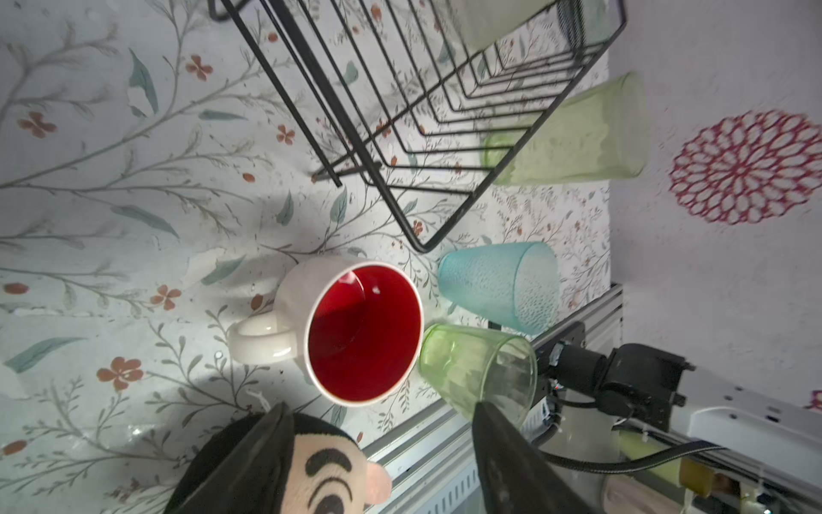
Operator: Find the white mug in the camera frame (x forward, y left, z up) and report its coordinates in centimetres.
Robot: (24.6, 3.7, -5.4)
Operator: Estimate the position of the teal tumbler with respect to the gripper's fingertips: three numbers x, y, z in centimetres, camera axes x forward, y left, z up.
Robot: (14.5, -9.6, 3.0)
